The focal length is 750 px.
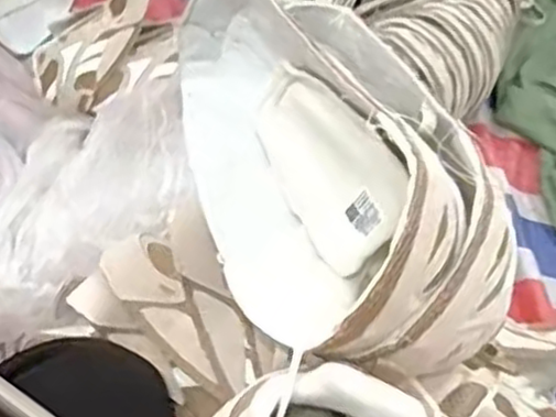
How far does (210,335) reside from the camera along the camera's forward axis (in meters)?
0.506

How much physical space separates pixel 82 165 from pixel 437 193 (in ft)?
1.695

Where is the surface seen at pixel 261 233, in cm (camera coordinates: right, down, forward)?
(-1.1, 1.6, 48.2)

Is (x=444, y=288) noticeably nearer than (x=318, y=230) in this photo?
Yes

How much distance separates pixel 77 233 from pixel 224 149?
33.8 centimetres

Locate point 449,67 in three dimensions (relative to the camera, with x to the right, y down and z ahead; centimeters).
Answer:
(21.7, -17.9, 97.5)

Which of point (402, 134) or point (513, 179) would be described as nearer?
point (402, 134)

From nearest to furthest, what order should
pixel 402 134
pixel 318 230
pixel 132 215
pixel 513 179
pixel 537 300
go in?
pixel 402 134 < pixel 318 230 < pixel 132 215 < pixel 537 300 < pixel 513 179

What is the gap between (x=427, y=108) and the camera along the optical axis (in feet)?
1.396

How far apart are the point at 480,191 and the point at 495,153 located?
710 millimetres

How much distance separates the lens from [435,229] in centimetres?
37.6

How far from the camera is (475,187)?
393 millimetres

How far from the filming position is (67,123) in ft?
3.193

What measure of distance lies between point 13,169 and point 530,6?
859 millimetres

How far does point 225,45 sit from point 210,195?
0.106 m

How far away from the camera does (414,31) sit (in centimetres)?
98.4

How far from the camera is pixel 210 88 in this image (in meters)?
0.514

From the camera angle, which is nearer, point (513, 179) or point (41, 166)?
point (41, 166)

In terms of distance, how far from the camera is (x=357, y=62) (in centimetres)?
47.9

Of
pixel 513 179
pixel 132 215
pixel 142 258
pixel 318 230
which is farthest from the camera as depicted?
pixel 513 179

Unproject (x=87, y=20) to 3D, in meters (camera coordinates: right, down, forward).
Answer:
(-0.256, -0.253, 1.004)

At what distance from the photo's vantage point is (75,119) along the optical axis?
993 mm

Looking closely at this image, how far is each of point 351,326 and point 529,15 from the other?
99.8 centimetres
